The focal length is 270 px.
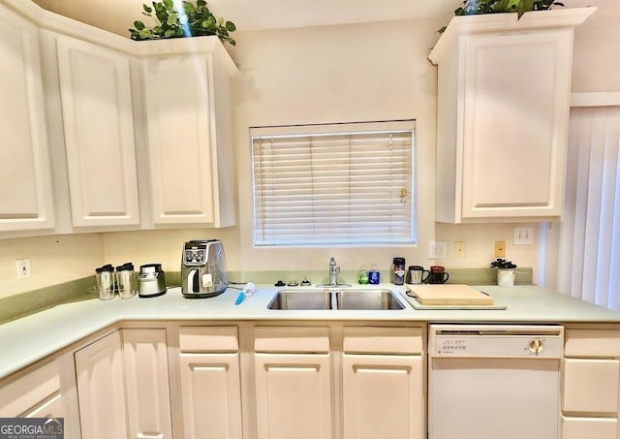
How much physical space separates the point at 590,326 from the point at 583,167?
99cm

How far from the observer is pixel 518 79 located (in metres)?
1.46

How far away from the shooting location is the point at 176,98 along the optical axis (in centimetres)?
161

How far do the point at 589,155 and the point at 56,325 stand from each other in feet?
10.2

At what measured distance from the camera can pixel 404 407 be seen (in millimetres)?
1371

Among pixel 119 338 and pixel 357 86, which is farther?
pixel 357 86

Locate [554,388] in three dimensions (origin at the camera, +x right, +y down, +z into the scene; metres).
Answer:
(1.18, 0.81, 1.30)

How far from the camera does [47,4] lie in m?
1.78

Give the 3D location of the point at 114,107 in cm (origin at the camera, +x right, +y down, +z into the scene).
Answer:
(-111, -64, 154)

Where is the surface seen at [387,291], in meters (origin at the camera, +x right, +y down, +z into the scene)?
(0.50, 0.47, 1.77)

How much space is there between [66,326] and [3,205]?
0.61 m

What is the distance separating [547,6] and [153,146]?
237 centimetres

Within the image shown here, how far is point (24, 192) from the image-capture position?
4.09ft

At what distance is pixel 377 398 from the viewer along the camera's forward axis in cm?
138

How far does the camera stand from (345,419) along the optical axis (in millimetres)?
1396

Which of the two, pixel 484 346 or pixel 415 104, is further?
pixel 415 104

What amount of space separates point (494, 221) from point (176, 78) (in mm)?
2047

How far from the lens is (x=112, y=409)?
4.52 ft

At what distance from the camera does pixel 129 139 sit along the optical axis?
62.9 inches

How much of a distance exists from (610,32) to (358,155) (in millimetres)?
1687

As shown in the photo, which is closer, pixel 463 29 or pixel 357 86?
pixel 463 29
